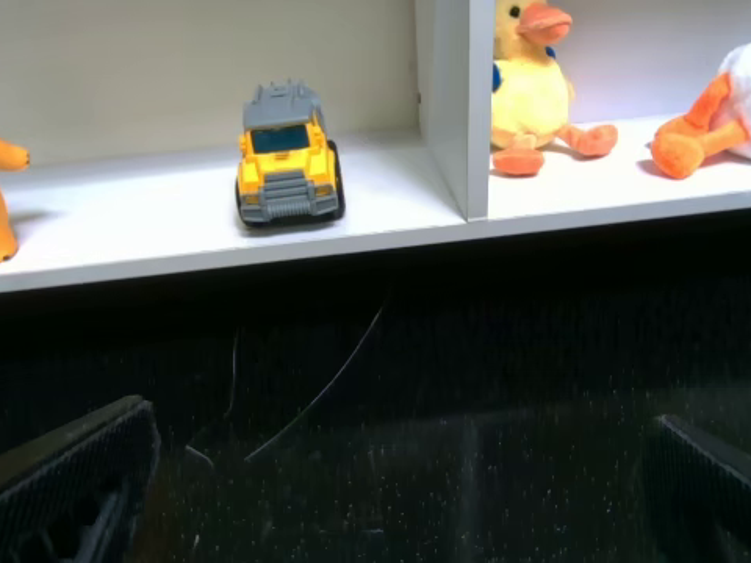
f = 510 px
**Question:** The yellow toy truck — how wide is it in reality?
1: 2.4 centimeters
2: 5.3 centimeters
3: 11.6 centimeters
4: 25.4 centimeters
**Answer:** 2

